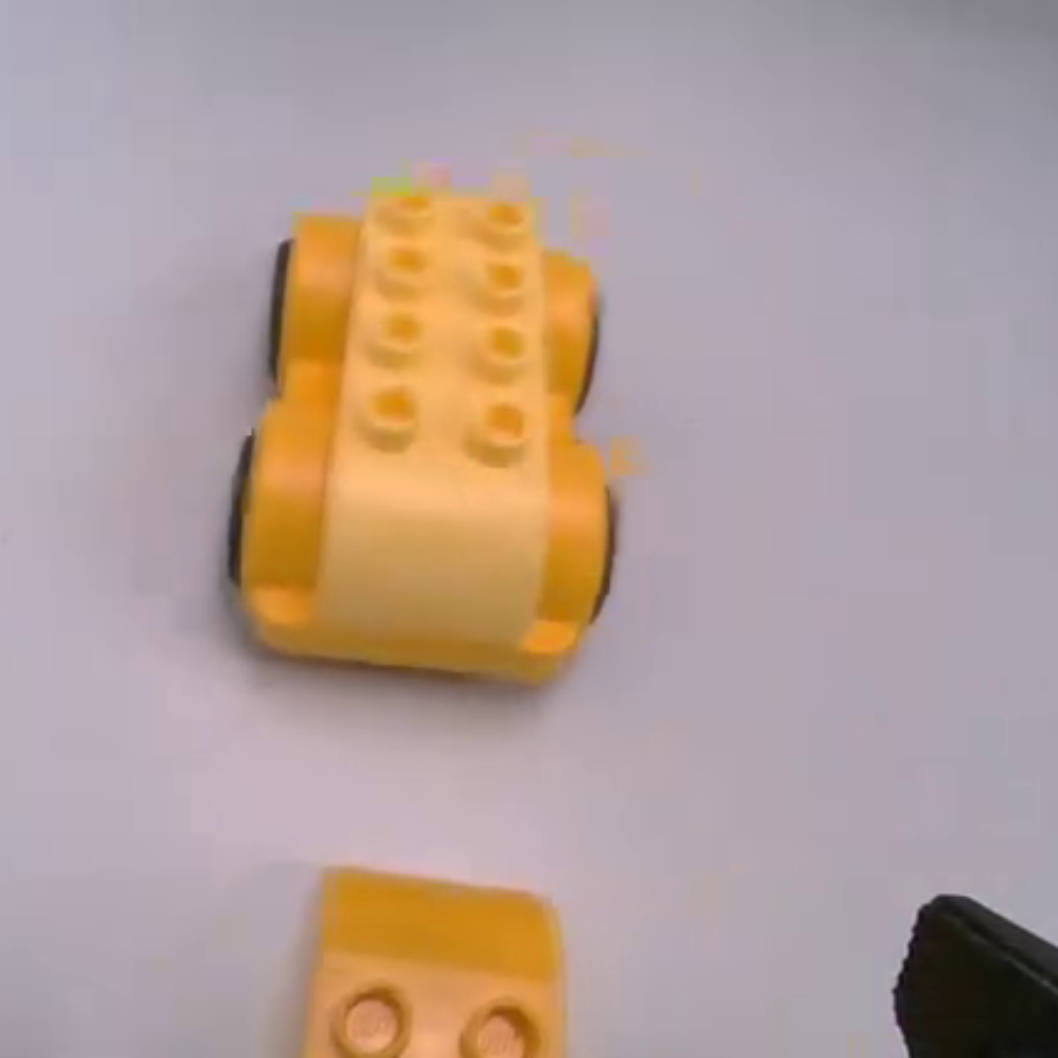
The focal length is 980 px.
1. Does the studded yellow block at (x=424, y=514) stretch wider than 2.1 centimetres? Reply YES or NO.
YES
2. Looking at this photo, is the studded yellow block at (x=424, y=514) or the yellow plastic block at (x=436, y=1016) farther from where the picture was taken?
The studded yellow block
